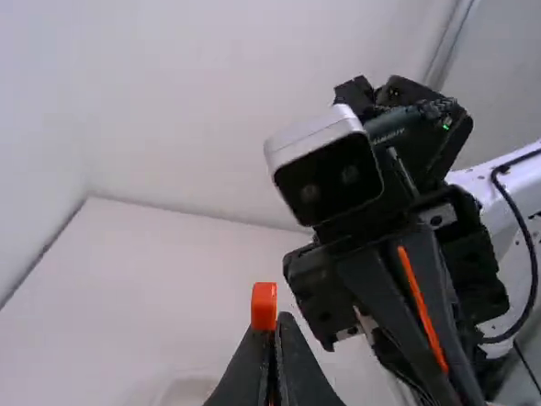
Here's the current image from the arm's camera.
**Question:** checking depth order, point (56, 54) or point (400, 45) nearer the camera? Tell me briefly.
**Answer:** It's point (56, 54).

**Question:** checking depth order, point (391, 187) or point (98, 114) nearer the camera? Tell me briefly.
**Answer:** It's point (391, 187).

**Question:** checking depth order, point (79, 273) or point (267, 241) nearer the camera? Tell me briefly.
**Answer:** It's point (79, 273).

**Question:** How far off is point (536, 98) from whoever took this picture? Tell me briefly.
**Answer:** Somewhere near 91.7 cm.

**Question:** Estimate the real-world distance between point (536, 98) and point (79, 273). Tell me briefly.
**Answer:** Roughly 115.5 cm.

